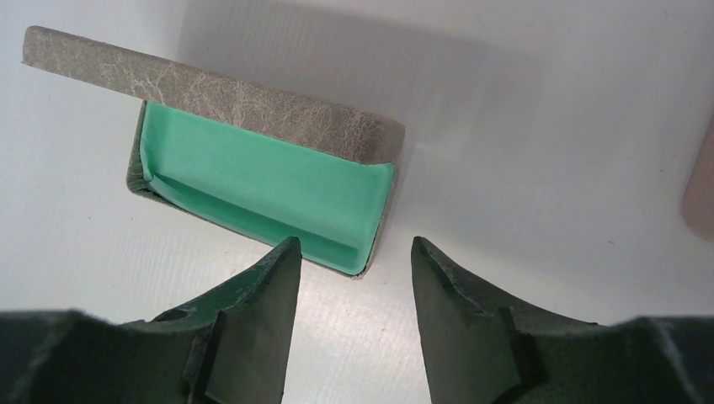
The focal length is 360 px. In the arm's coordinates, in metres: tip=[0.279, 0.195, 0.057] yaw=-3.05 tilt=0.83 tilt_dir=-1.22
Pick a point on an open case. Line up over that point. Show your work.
Open case: pixel (354, 244)
Where the gripper would land: (380, 225)
Offset right in the image: about -0.016 m
Offset up in the image: about -0.012 m
Image right, in the arm's axes = (cos(yaw), sin(yaw)) = (cos(-3.05), sin(-3.05)) = (-0.996, -0.091)
Image up, in the arm's axes = (-sin(yaw), cos(yaw)) = (0.091, -0.996)
Move = offset right * image right + offset up * image up = -0.016 * (-0.996, -0.091) + (-0.012) * (0.091, -0.996) = (0.015, 0.013) m
Target = tip + move = (0.279, 0.195) + (0.015, 0.013) = (0.294, 0.208) m
Distance to move = sqrt(0.015^2 + 0.013^2) = 0.01985 m
Lined up before moving (within 0.02 m)? 0.01985 < 0.02, so yes
